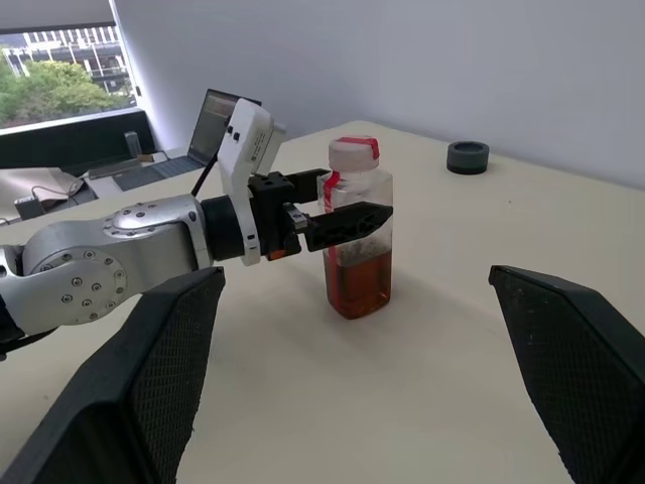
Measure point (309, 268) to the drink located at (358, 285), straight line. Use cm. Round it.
Around 10 centimetres.
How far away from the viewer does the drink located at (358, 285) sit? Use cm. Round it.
Around 35 centimetres.
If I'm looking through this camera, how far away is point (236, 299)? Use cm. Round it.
Around 40 centimetres.
